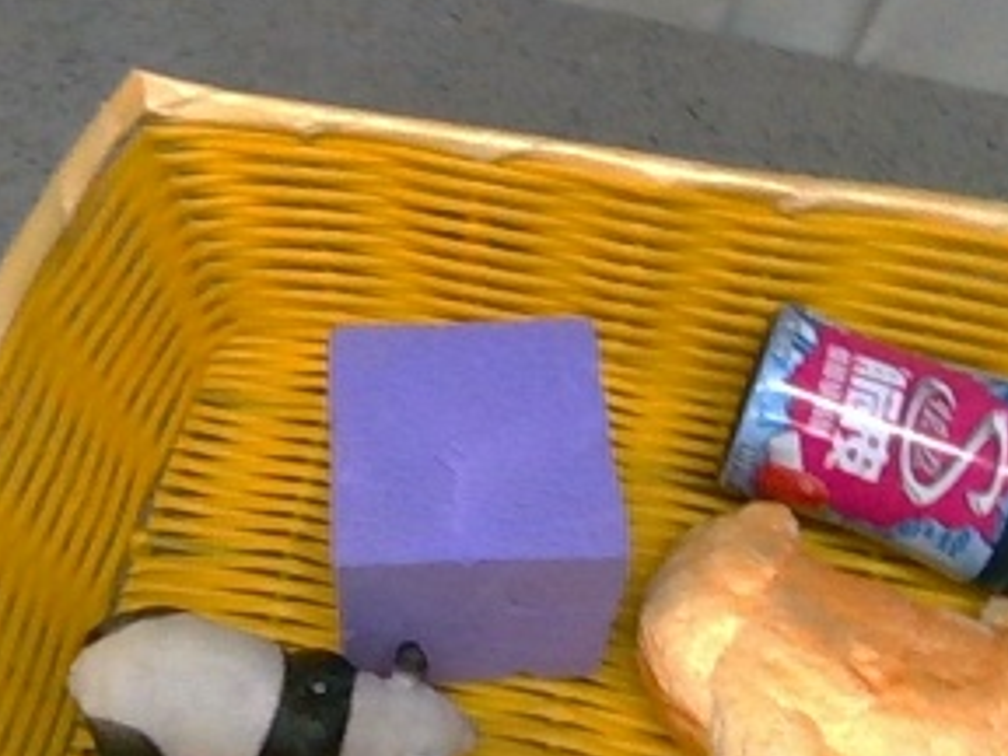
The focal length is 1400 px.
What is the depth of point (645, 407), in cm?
36.4
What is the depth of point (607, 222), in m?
0.35
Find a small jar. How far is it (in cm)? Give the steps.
Position in the image: (981, 474)
Edges: (889, 541), (958, 365)
Span in the image = √((958 − 889)² + (541 − 365)²) = 189 px
Physical span ≈ 4.2 cm
Depth = focal length × physical span ÷ span in the image = 1400 × 4.2 ÷ 189 = 31.1 cm
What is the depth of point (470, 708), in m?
0.31
